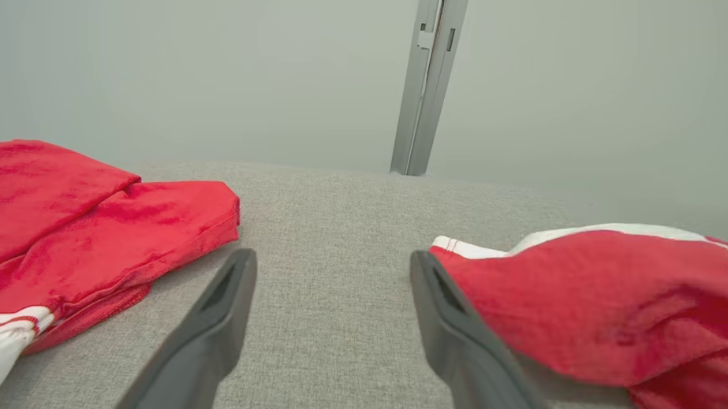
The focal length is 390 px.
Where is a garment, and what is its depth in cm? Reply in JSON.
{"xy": [648, 308], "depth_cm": 18.1}
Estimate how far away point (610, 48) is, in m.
0.618
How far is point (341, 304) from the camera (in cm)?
25.2
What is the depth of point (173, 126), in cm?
73.7
